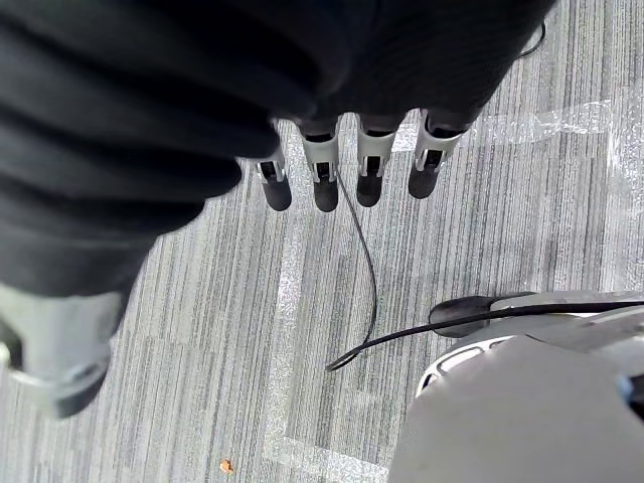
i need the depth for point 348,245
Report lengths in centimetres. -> 67.2 centimetres
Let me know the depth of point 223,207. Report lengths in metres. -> 0.803 metres
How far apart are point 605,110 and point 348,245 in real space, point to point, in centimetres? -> 52.9 centimetres
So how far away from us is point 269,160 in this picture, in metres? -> 0.132 metres
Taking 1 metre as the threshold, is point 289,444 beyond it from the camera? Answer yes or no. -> no
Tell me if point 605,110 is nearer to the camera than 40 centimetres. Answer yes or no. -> no
